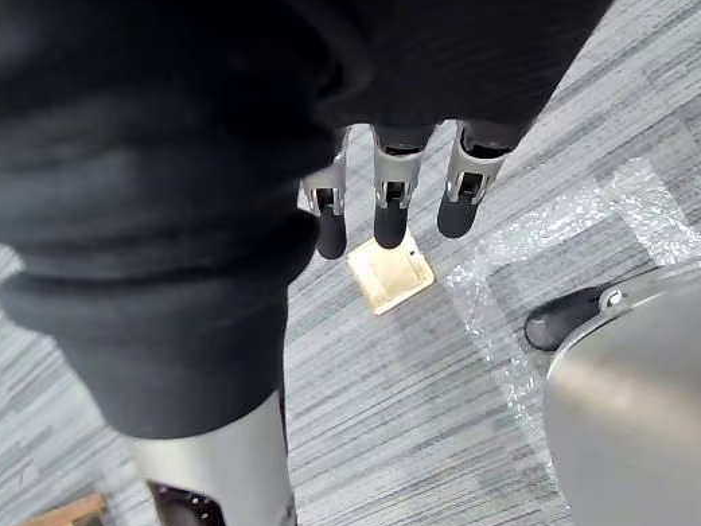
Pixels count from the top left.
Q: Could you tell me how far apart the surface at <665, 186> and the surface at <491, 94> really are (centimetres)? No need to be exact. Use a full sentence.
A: The actual distance between the surface at <665, 186> and the surface at <491, 94> is close to 58 centimetres.
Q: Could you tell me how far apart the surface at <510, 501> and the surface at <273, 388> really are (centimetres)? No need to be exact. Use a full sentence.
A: The actual distance between the surface at <510, 501> and the surface at <273, 388> is close to 64 centimetres.
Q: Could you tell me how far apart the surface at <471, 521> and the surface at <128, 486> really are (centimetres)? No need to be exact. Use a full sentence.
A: The actual distance between the surface at <471, 521> and the surface at <128, 486> is close to 71 centimetres.
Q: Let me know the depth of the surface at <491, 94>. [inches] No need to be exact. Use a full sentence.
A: Measured from the camera, the surface at <491, 94> is 3 inches away.
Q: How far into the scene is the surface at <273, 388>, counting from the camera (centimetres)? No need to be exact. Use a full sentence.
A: The surface at <273, 388> has a depth from the camera of 7 centimetres.
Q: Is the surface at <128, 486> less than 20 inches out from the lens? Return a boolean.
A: False
